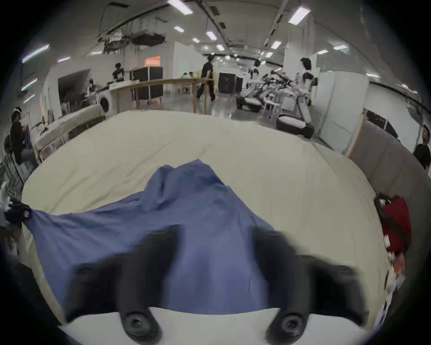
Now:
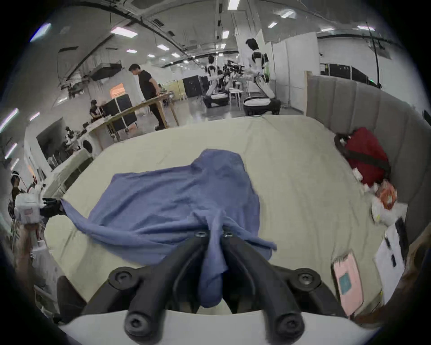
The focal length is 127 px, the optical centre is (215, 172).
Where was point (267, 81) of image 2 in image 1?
[308, 104]
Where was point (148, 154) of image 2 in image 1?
[176, 138]
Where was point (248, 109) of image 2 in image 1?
[279, 125]
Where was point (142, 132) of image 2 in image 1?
[164, 109]
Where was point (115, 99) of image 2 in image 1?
[148, 68]
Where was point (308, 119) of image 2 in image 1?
[352, 164]
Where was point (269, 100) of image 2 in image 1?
[304, 123]
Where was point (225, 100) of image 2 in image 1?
[258, 107]
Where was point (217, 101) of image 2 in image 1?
[250, 105]
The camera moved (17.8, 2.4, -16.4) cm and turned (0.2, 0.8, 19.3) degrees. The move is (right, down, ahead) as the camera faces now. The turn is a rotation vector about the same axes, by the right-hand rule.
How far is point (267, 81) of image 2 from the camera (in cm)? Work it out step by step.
Same point in image 1: (308, 104)
Lens distortion: too large to triangulate
Depth ~ 179.8 cm
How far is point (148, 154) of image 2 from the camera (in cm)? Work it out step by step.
Same point in image 1: (176, 138)
Lens distortion: too large to triangulate
Depth ~ 66.2 cm
